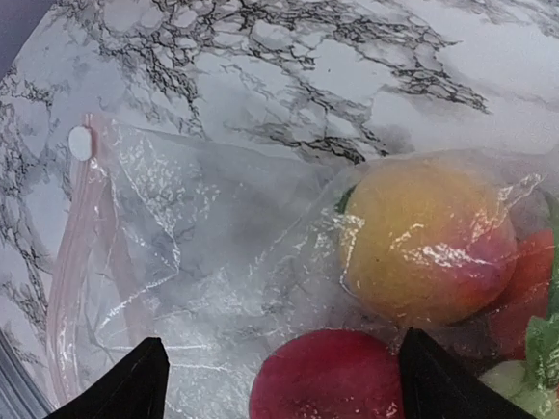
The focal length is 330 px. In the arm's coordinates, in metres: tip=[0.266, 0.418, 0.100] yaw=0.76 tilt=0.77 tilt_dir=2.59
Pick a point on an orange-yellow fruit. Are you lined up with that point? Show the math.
Orange-yellow fruit: at (429, 242)
Where the gripper would land if it went straight down: (320, 319)
Gap right in the picture ≈ 0.049 m
Gap up in the picture ≈ 0.034 m
Picture right, in the arm's axes = (cos(yaw), sin(yaw)) = (cos(0.76), sin(0.76)) = (0.725, 0.689)
Picture up, in the arm's axes = (-sin(yaw), cos(yaw)) = (-0.689, 0.725)
Move = gap right × picture right + gap up × picture up = 0.049 × (0.725, 0.689) + 0.034 × (-0.689, 0.725) = (0.012, 0.058) m
New position = tip + move = (0.266, 0.418) + (0.012, 0.058) = (0.278, 0.476) m
Length of the move = √(0.012² + 0.058²) = 0.059 m
Lined up (within 0.02 m)? 0.059 ≥ 0.02, so no
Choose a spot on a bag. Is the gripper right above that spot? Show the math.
Bag: at (236, 254)
Where the gripper would land if it went straight down: (320, 319)
Gap right in the picture ≈ -0.051 m
Gap up in the picture ≈ 0.040 m
Picture right, in the arm's axes = (cos(yaw), sin(yaw)) = (cos(0.76), sin(0.76)) = (0.725, 0.689)
Picture up, in the arm's axes = (-sin(yaw), cos(yaw)) = (-0.689, 0.725)
Move = gap right × picture right + gap up × picture up = -0.051 × (0.725, 0.689) + 0.040 × (-0.689, 0.725) = (-0.065, -0.006) m
New position = tip + move = (0.266, 0.418) + (-0.065, -0.006) = (0.201, 0.412) m
Length of the move = √((-0.065)² + (-0.006)²) = 0.065 m
Lined up (within 0.02 m)? 0.065 ≥ 0.02, so no
